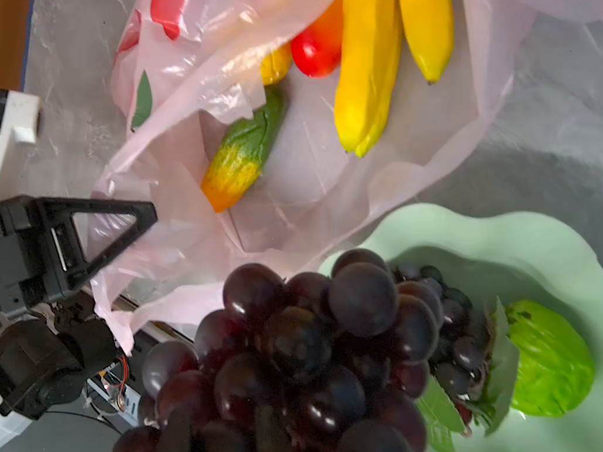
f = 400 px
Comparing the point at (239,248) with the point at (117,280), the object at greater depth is the point at (239,248).
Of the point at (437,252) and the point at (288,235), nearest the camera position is the point at (437,252).
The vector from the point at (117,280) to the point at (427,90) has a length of 27.8 centimetres.
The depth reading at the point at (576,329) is 30.5 centimetres.
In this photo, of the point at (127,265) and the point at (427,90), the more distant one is the point at (427,90).
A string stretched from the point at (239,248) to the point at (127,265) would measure 15.8 centimetres.
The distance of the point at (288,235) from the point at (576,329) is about 22.2 centimetres.
